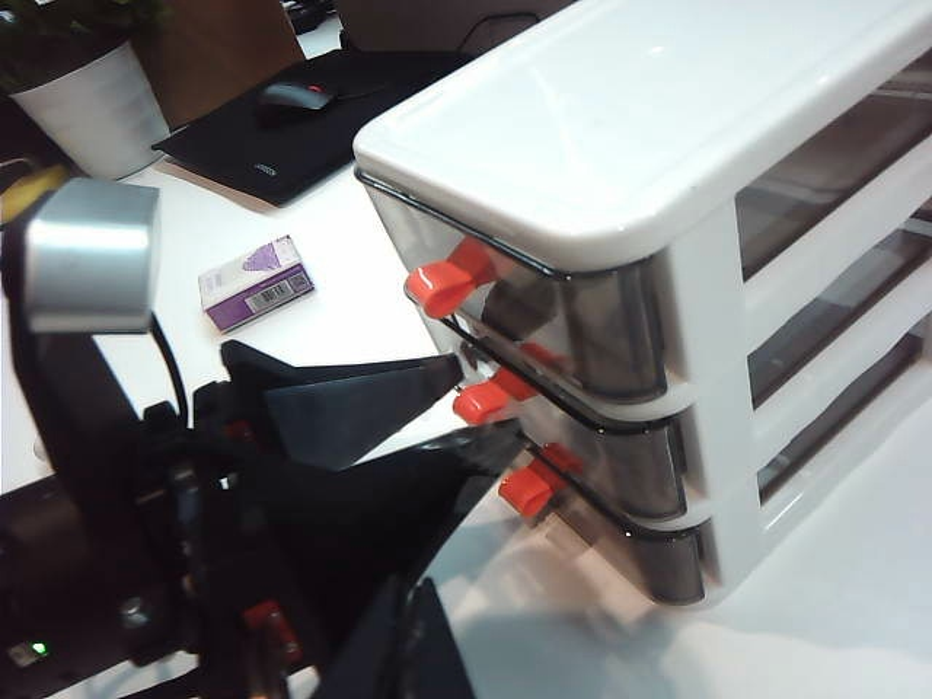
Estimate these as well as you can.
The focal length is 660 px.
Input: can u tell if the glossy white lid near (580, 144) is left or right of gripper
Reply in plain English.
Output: With respect to the fingers, the glossy white lid near (580, 144) is located on the right.
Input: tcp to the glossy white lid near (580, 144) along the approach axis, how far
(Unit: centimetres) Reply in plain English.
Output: The glossy white lid near (580, 144) lies ahead of the gripper tips, along the gripper axis, by 11.4 centimetres.
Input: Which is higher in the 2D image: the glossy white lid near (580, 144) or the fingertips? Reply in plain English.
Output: The glossy white lid near (580, 144) is higher in the 2D image.
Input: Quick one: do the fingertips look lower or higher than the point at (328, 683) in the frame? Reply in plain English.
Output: The fingertips are higher in the frame.
